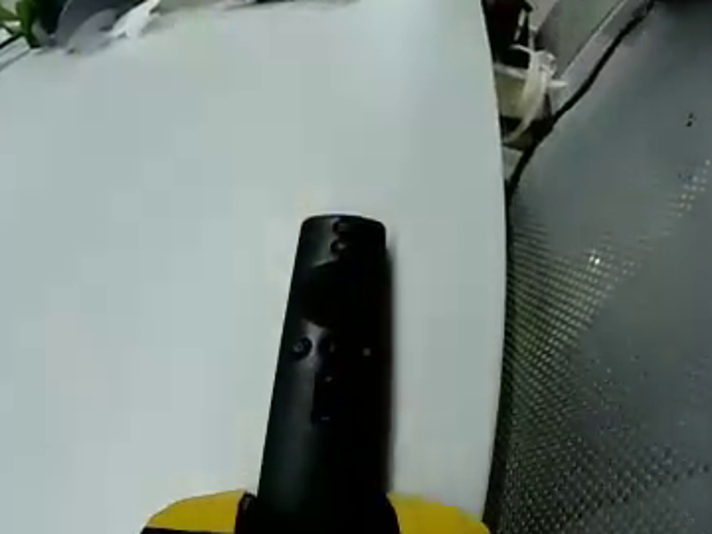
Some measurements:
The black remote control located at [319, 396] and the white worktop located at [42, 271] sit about 162 millimetres from each other.
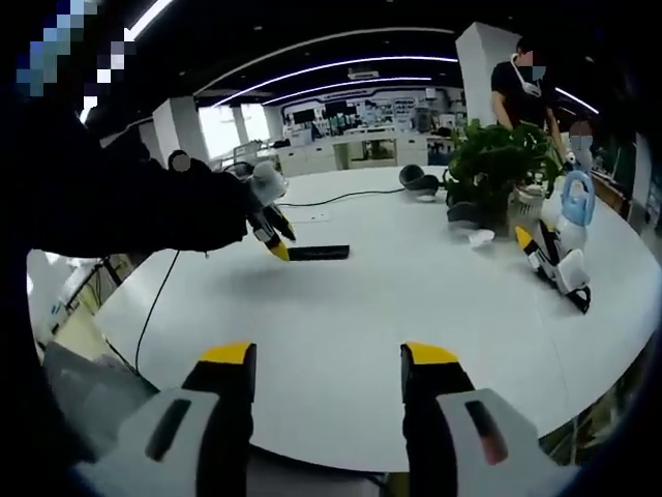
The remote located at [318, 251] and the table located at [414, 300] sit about 244 millimetres from each other.
